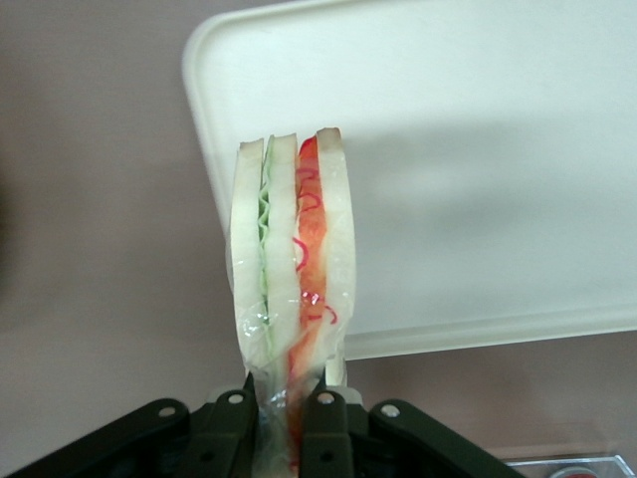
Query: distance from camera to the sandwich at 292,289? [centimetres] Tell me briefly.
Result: The estimated depth of the sandwich at 292,289 from the camera is 13.4 cm.
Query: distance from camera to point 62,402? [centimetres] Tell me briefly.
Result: The estimated depth of point 62,402 from the camera is 37.5 cm.
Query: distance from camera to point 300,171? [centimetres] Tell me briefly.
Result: The estimated depth of point 300,171 from the camera is 16.1 cm.
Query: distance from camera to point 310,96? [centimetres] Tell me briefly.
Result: The estimated depth of point 310,96 from the camera is 25.6 cm.
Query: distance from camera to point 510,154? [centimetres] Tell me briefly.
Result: The estimated depth of point 510,154 from the camera is 26.8 cm.
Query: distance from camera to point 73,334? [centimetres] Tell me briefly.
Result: The estimated depth of point 73,334 from the camera is 34.1 cm.
